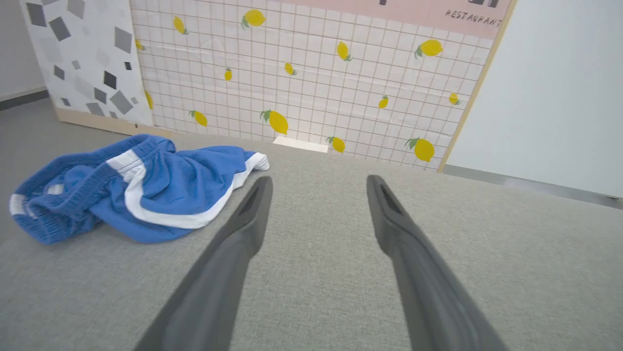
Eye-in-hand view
> Which has the larger depth value, pixel (276, 216) or pixel (382, 290)?
Pixel (276, 216)
> What's the camera depth reading for pixel (191, 212) in millimeters?
236 mm
> Give the depth of pixel (293, 122) relative to the camera. (in millimeters)
949 mm
